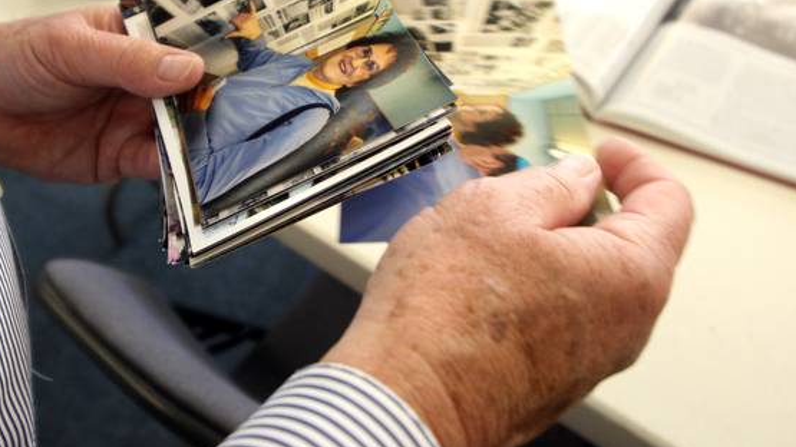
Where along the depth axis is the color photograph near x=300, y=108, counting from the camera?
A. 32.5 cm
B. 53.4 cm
A
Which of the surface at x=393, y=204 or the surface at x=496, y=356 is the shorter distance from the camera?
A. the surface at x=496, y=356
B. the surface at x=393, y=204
A
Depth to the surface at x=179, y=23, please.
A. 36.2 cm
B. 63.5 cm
A
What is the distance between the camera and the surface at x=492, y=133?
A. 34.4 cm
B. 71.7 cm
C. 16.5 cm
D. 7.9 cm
A
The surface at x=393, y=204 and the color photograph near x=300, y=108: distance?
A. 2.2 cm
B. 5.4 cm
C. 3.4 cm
B
